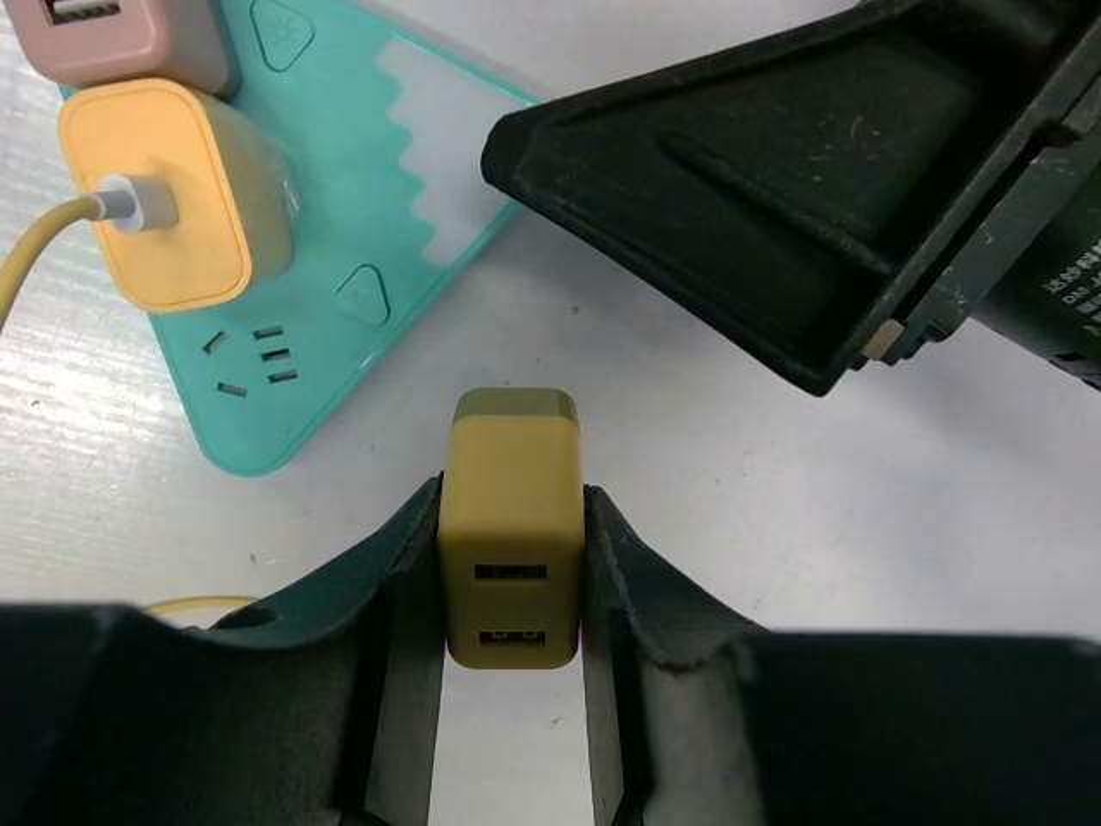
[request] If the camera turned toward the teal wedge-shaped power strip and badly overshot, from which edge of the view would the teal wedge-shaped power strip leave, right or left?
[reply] right
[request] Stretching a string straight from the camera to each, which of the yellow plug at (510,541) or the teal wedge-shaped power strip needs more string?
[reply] the teal wedge-shaped power strip
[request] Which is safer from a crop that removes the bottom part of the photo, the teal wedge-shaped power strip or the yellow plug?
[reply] the teal wedge-shaped power strip
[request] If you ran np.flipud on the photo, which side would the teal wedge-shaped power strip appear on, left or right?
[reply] left
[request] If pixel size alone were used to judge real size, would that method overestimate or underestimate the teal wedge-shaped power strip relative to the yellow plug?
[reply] underestimate
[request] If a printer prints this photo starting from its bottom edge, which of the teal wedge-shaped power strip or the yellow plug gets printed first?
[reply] the yellow plug
